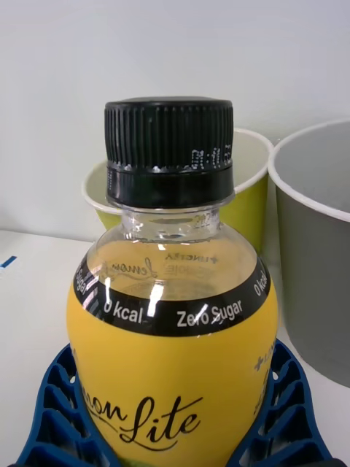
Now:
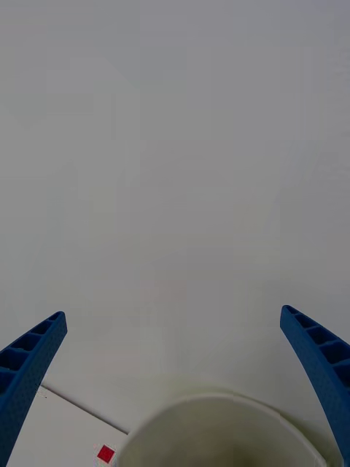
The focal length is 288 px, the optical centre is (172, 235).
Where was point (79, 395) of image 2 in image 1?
[73, 224]
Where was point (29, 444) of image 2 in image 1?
[36, 267]
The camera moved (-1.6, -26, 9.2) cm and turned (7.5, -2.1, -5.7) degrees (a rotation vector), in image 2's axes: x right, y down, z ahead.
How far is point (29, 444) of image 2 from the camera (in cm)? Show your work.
Match in image 1: (36, 267)
Lens distortion: too large to triangulate
Depth by eye: about 51.2 cm
